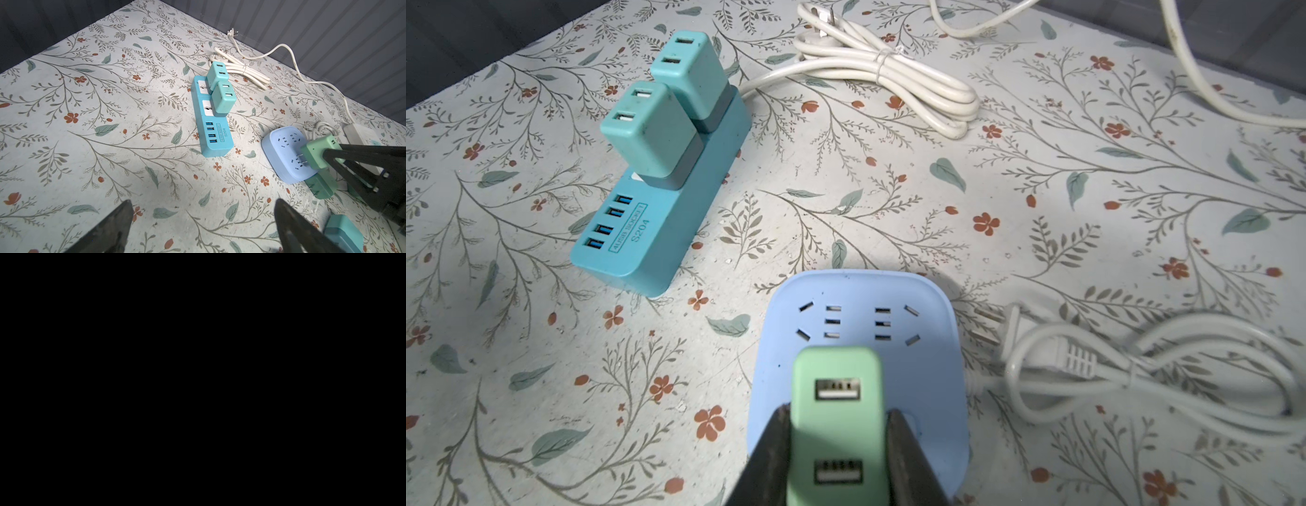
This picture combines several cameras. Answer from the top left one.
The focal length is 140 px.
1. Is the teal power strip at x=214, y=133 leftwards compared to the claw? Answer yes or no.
no
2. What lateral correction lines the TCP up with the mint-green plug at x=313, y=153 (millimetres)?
It's 185 millimetres to the right.
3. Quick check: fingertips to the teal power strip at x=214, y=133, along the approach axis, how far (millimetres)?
It's 149 millimetres.
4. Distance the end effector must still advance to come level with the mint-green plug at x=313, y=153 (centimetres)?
Still 12.8 centimetres.
